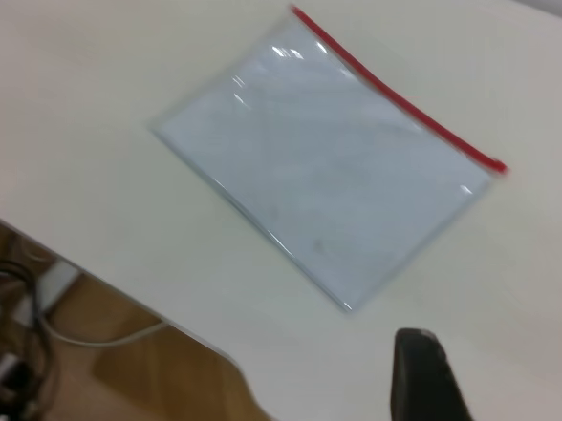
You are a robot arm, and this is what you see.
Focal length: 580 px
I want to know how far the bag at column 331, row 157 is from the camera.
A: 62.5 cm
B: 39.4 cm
A
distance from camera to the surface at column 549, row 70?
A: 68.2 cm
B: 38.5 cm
A
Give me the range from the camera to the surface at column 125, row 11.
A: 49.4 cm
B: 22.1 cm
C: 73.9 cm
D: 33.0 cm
C
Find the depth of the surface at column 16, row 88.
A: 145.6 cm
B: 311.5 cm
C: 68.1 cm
C
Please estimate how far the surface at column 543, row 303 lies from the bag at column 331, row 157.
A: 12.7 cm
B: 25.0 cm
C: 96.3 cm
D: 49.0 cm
B
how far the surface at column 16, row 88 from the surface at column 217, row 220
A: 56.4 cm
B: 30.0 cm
B
